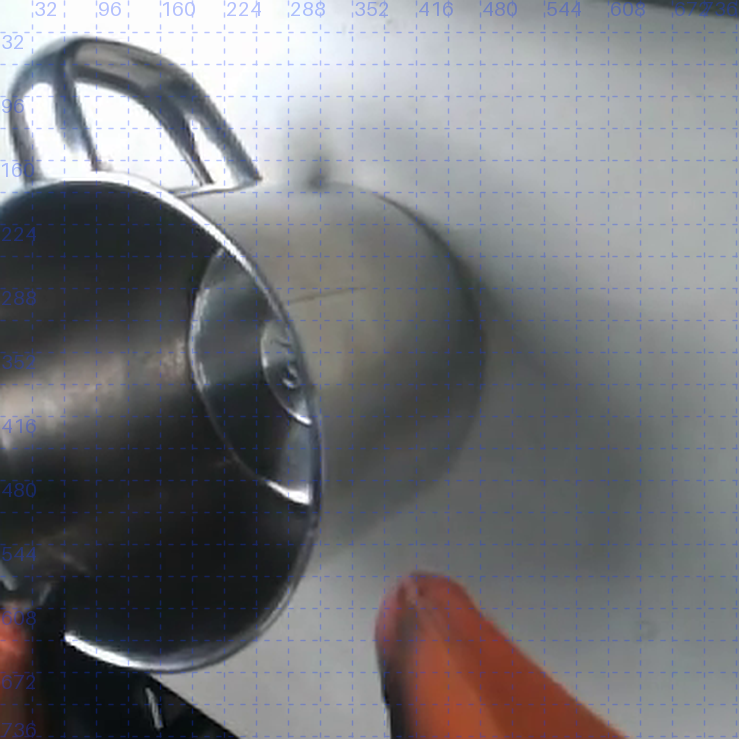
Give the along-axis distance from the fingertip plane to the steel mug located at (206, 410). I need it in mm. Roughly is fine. 127
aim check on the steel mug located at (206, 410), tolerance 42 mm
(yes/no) yes
